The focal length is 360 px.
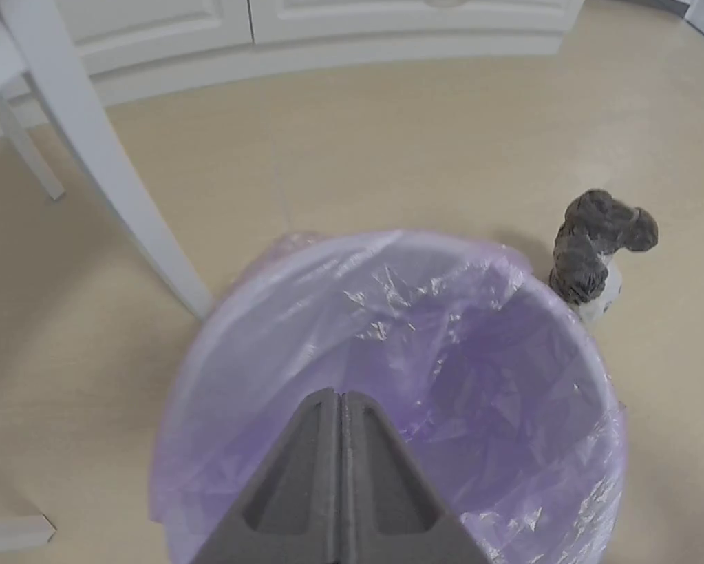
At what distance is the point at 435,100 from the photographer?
2.073ft

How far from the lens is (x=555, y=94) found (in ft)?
2.24

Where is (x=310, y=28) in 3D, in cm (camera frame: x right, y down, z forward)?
(-7.7, -47.2, 55.8)

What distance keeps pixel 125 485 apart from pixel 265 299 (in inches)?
13.19

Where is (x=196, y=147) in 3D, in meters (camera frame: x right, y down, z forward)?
(-0.265, -0.221, 0.540)

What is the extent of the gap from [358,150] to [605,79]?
0.79 m

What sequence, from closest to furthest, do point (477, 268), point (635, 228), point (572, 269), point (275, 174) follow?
1. point (477, 268)
2. point (635, 228)
3. point (572, 269)
4. point (275, 174)

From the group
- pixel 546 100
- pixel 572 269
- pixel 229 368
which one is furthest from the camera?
pixel 546 100

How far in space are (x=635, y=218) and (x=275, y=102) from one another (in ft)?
1.97

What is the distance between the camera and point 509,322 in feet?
0.68

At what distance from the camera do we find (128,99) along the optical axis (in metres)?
0.58

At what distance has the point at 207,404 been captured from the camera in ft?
0.50

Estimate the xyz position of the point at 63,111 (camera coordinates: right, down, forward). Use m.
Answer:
(-0.144, -0.078, 0.130)

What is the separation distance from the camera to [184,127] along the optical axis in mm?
559

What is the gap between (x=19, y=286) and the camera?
40.3 centimetres

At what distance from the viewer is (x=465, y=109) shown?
24.69 inches

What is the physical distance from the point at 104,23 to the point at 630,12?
2050 mm

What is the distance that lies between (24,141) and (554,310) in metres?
0.64

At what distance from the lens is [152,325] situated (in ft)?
1.34

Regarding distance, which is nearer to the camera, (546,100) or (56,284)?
(56,284)

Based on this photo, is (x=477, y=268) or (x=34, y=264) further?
(x=34, y=264)

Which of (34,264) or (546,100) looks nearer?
(34,264)

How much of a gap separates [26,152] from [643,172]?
1.11m
